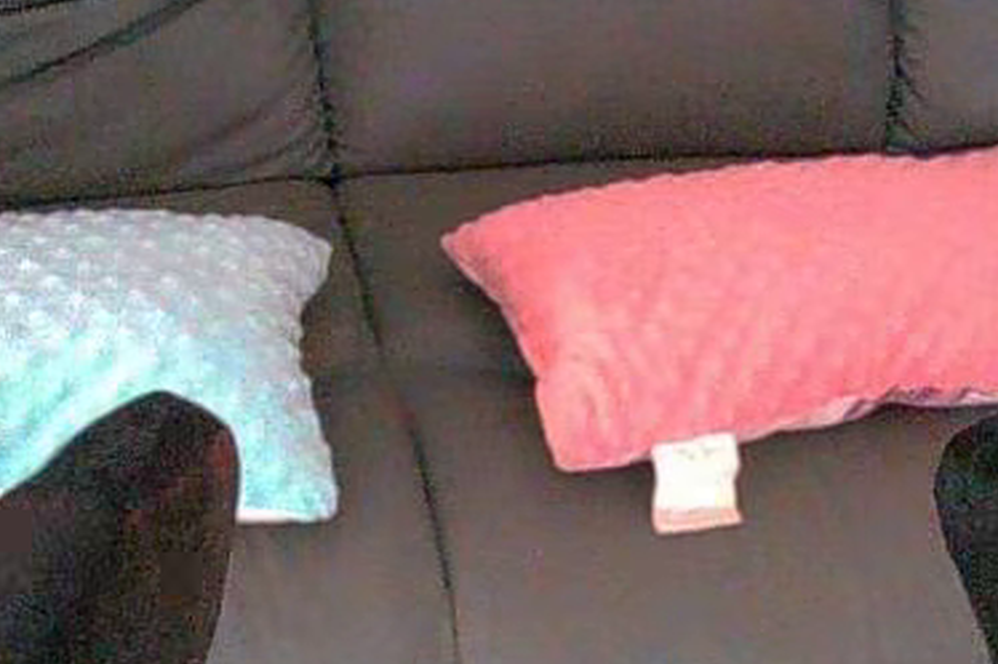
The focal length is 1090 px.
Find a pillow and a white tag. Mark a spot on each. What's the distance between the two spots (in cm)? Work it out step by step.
Pillow: pixel (753, 300), depth ≈ 59.6 cm
White tag: pixel (695, 468), depth ≈ 56.9 cm
Gap across the image ≈ 9.7 cm
Depth gap = 59.6 − 56.9 = 2.7 cm
Distance = √(gap across the image² + depth gap²) = √(9.7² + 2.7²) = 10.1 cm
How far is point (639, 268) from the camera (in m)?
0.613
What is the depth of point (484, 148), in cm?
91.6
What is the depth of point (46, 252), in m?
0.553
